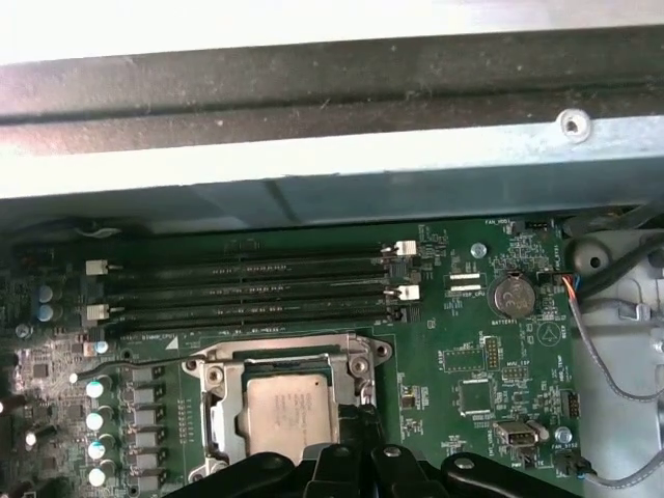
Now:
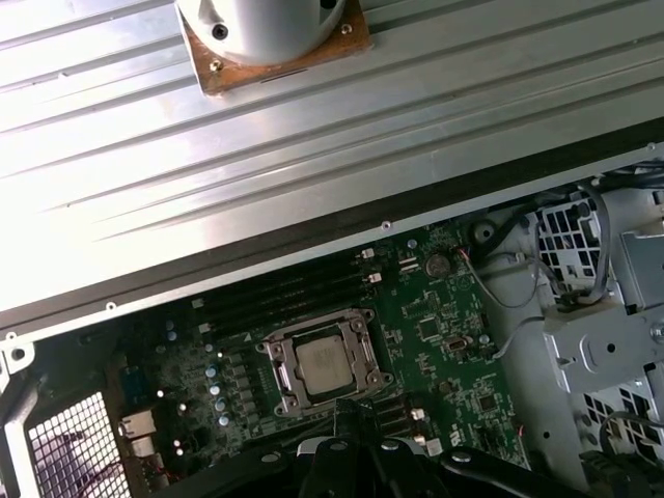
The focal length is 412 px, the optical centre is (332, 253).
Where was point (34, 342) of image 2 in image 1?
out of view
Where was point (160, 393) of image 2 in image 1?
[2, 406]
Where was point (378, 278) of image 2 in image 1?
[414, 294]
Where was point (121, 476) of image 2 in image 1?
out of view
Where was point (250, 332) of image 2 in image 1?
[179, 336]
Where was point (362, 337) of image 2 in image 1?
[363, 388]
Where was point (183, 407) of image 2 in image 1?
[31, 440]
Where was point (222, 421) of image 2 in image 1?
[94, 478]
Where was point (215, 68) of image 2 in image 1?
out of view
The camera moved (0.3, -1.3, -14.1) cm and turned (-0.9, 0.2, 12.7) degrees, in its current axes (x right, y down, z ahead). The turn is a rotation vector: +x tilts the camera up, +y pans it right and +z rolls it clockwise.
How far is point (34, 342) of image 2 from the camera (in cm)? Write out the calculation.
In image 1: out of view, so can't triangulate
Depth ≈ 20.0 cm
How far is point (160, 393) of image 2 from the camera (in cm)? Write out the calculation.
In image 1: (2, 406)
Lens distortion: small
Corrected for the turn = (2, 406) rotated by (0.9, -0.2, -12.7) degrees = (43, 468)
Shift in x = 43 − 160 = -117 px
Pixels from centre = 43 − 332 = -289 px
Depth = (focal length × move right − pixels from centre × move ahead) / shift = (412 × 0.3 − (-289) × (-14.1)) / (-117) = (123.6 − 4074.9) / (-117) = -3951.3 / (-117) = 33.8 cm
